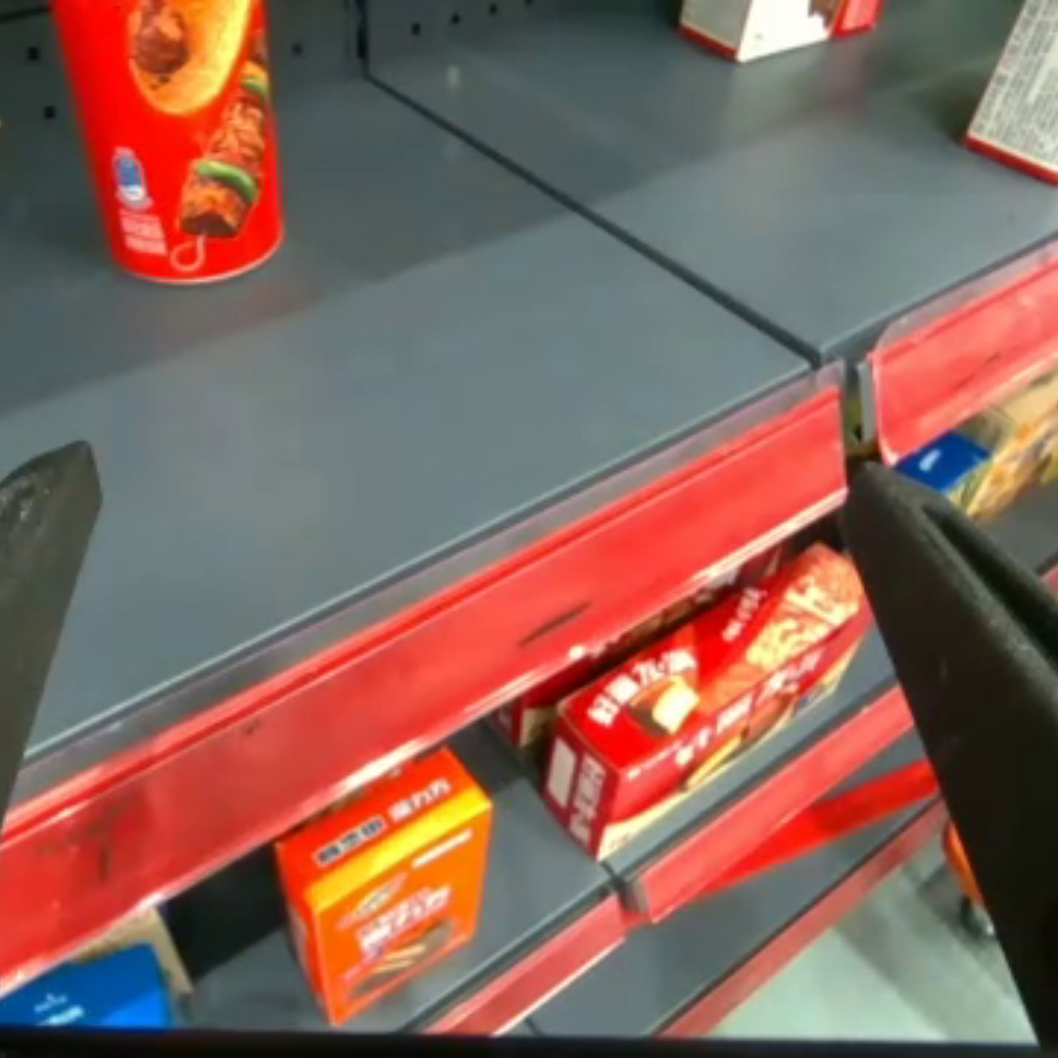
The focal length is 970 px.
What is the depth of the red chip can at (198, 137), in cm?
32.5
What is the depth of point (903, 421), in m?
0.342
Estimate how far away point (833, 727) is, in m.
0.708
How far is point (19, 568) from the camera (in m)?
0.105
